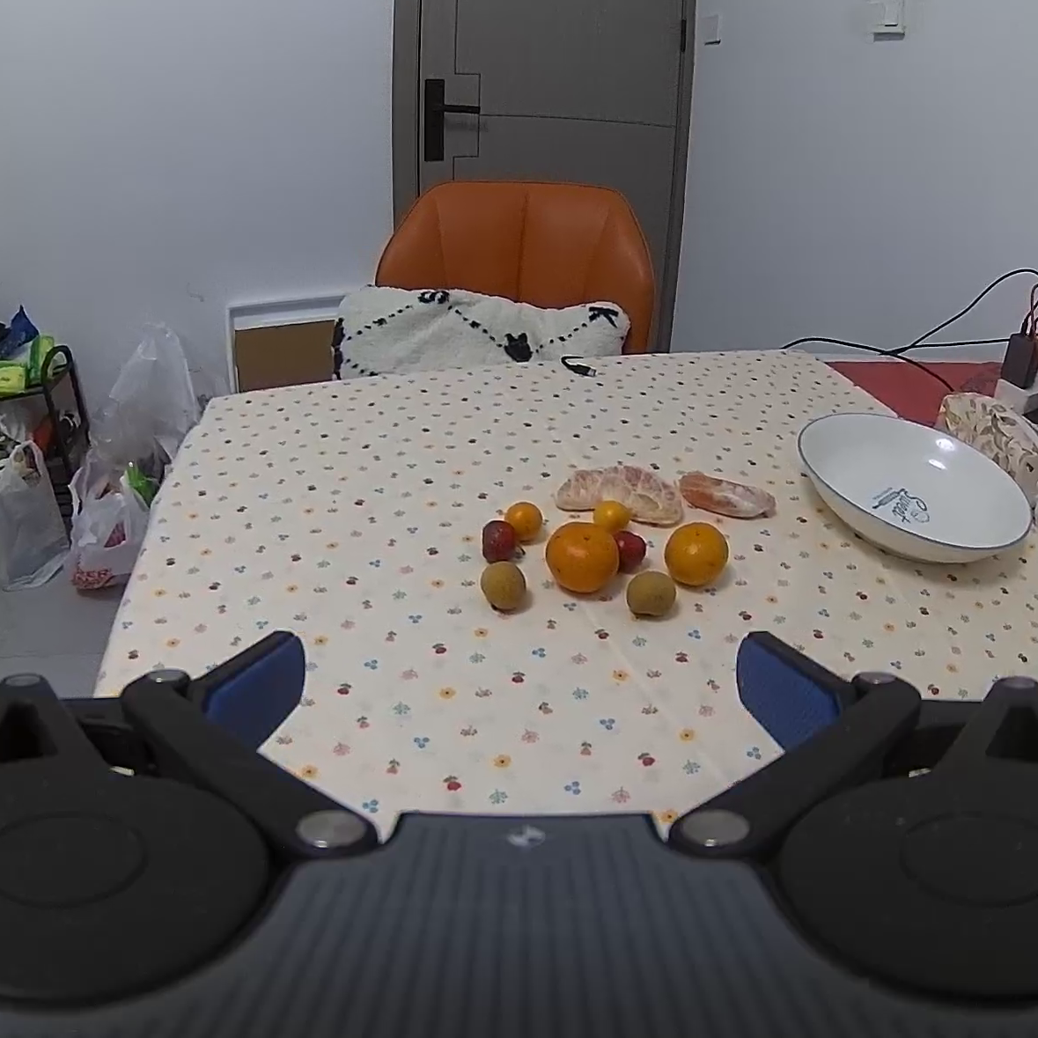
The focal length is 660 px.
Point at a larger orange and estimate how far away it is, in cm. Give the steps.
Pixel: (582, 555)
Endpoints: (545, 557), (618, 557)
Apparent size = 618 - 545 = 73 px
True size: about 4.2 cm
Depth = focal length * true size / apparent size = 660 * 4.2 / 73 = 38.0 cm
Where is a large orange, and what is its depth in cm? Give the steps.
Pixel: (695, 555)
Endpoints: (696, 522), (696, 586)
Apparent size = 586 - 522 = 64 px
True size: about 3.9 cm
Depth = focal length * true size / apparent size = 660 * 3.9 / 64 = 40.2 cm
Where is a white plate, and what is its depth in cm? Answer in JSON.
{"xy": [909, 487], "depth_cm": 48.9}
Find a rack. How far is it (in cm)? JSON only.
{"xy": [63, 455], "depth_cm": 150.6}
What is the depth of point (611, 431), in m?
0.571
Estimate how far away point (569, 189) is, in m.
1.090
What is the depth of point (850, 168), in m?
1.179
